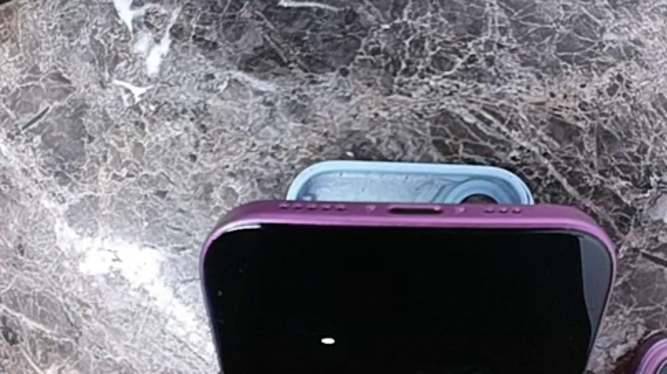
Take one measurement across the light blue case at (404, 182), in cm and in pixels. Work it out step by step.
True size ≈ 7.3 cm
Opposite edges: (294, 180), (526, 185)
Size in the image = √((526 − 294)² + (185 − 180)²) = 232 px
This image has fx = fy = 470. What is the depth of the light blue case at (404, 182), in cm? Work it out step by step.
Depth = focal length × true size ÷ size in the image = 470 × 7.3 ÷ 232 = 14.8 cm
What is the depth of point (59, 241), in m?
0.145
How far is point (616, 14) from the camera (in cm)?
16.0
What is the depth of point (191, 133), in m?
0.151
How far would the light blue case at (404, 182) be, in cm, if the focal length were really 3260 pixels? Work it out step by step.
Depth = focal length × true size ÷ size in the image = 3260 × 7.3 ÷ 232 = 102.6 cm
